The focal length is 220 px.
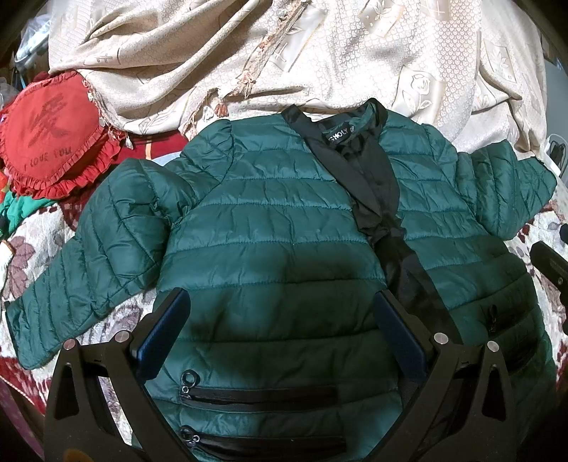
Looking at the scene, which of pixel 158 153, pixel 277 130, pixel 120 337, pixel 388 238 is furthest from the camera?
pixel 158 153

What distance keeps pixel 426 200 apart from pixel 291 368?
0.27m

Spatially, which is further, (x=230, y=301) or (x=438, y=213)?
(x=438, y=213)

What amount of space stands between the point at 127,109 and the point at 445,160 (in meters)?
0.60

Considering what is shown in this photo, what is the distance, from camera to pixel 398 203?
25.2cm

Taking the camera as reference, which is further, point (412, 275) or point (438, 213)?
point (438, 213)

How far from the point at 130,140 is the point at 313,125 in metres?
0.36

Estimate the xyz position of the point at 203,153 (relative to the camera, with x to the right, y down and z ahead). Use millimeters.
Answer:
(-111, -114, 284)

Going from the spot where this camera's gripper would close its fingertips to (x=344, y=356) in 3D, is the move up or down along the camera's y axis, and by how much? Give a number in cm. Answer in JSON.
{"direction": "down", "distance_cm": 5.1}

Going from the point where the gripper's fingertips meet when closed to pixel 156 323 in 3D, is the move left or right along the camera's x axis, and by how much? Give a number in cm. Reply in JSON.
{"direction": "left", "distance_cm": 5.2}

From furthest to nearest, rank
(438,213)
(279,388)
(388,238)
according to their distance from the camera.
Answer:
(438,213) > (388,238) > (279,388)

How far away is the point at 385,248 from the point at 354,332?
0.10 m

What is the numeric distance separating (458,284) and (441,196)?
16.2 cm

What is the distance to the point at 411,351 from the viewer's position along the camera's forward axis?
0.07 metres

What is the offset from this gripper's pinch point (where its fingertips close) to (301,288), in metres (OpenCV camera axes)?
(0.017, 0.010, 0.042)

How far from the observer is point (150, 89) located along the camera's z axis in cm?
29.5

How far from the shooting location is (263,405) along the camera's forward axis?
11.3 centimetres

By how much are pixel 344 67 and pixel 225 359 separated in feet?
1.51

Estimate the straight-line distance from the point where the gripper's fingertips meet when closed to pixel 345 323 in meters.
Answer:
0.06

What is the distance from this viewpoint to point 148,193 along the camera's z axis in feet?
0.68

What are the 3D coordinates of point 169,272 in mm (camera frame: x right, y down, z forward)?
(-105, 37, 185)

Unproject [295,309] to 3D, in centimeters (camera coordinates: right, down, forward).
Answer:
(1.1, 5.8, 16.0)

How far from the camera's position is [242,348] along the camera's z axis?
0.14m

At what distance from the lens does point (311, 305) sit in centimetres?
16.1

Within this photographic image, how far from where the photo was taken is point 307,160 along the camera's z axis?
0.29 meters

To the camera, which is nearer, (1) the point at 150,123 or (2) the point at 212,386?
(2) the point at 212,386

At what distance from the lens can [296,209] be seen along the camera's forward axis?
0.786ft
